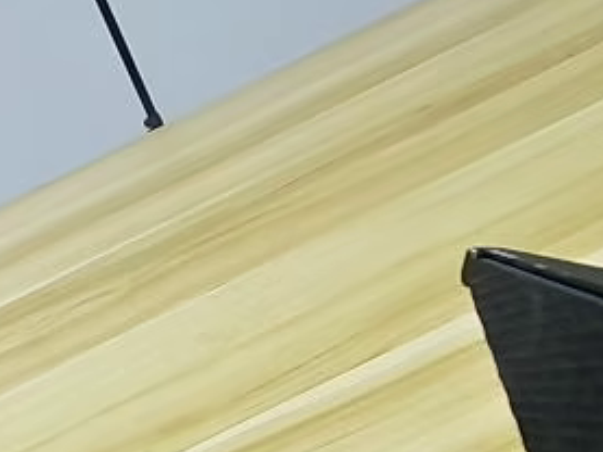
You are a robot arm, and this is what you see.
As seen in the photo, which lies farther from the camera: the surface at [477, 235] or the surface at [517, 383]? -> Looks like the surface at [477, 235].
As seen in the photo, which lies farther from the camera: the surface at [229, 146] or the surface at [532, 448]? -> Looks like the surface at [229, 146].
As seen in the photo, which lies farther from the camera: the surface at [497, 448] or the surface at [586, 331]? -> Looks like the surface at [497, 448].
